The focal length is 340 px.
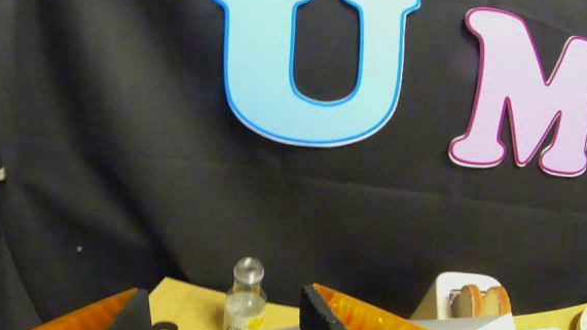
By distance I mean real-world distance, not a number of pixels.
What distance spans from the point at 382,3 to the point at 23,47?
669 millimetres

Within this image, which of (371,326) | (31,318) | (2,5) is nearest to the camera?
(371,326)

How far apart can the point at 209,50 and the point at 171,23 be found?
0.277 ft

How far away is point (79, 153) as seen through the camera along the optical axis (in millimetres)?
526

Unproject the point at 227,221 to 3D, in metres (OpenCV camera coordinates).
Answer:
(-0.112, 0.113, 0.558)

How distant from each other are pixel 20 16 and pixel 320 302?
2.415 ft

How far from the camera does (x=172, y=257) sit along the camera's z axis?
1.951 ft

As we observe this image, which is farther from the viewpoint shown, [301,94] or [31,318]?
[31,318]

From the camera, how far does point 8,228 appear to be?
0.52 meters

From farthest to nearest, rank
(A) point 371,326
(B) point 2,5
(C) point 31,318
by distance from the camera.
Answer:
(C) point 31,318
(B) point 2,5
(A) point 371,326

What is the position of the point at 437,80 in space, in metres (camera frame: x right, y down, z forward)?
(0.234, -0.144, 0.471)

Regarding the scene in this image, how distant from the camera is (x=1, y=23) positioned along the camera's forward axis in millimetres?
402

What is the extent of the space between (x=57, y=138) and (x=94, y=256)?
0.32 metres

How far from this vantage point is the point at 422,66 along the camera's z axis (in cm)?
46.6

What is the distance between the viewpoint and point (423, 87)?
0.48 meters

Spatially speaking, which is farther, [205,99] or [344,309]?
[205,99]

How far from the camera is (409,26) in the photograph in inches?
17.55

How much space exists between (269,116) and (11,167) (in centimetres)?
55.8

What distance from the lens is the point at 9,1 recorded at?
39.6 centimetres

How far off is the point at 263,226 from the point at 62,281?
1.767 feet

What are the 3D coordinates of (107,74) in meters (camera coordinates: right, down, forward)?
(-0.311, -0.177, 0.473)

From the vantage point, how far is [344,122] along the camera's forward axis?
49.7 cm
